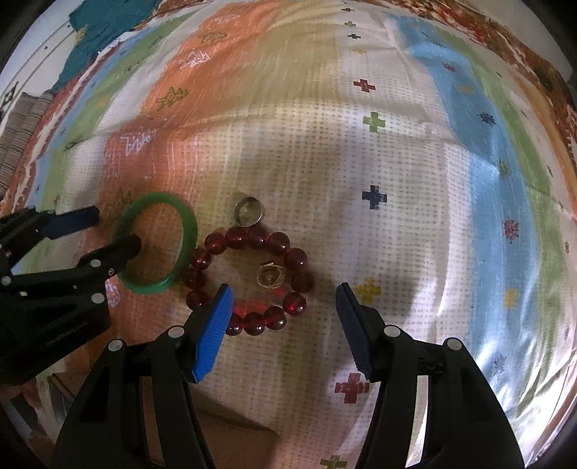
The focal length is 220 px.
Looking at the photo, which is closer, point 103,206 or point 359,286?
point 359,286

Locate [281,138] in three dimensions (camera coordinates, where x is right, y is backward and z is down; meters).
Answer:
(-0.005, -0.140, -0.066)

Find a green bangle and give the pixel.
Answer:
(188, 231)

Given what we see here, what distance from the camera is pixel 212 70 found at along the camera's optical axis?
6.81 inches

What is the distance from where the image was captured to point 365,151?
0.133m

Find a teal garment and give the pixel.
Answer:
(105,28)

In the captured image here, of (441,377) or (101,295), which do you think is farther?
(101,295)

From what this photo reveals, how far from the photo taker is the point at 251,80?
0.159 meters

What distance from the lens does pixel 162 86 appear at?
176mm

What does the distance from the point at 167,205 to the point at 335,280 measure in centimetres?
12.2

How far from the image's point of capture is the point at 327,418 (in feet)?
0.308

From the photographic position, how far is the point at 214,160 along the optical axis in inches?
5.60

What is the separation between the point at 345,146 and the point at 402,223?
0.062 m

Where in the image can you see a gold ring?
[269, 276]

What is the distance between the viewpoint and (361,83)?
0.497ft

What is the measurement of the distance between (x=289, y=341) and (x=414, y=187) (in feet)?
0.398

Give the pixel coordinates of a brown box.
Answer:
(230, 429)

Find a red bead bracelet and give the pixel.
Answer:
(236,237)

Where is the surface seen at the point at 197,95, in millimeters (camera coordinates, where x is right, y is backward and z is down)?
(-85, -164, -132)

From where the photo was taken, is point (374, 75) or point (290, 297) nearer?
point (290, 297)

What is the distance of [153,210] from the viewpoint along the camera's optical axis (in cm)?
13.9

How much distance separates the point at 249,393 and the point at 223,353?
2.9cm

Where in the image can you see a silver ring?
(248,213)
